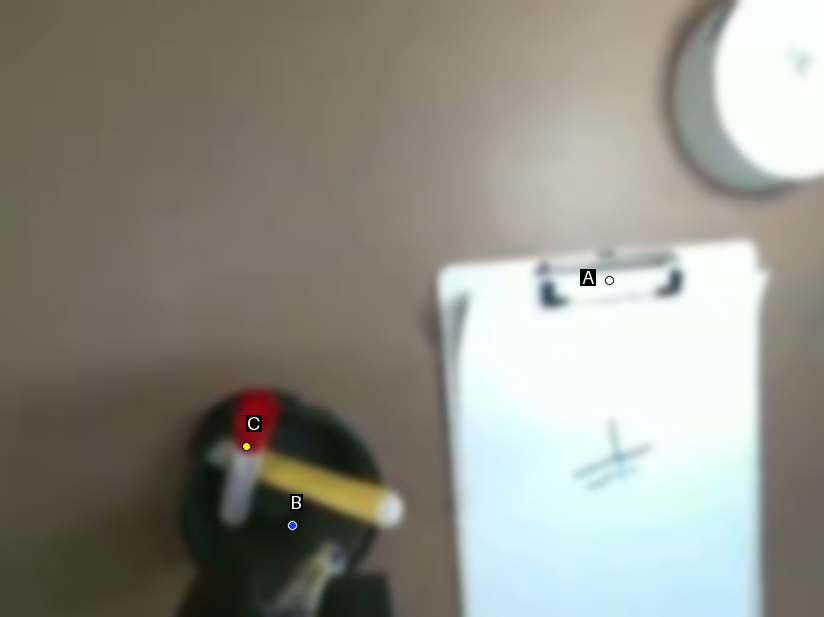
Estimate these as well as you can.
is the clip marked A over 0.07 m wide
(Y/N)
N
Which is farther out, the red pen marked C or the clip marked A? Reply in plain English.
Of the pair the red pen marked C and the clip marked A, the one farther out is the clip.
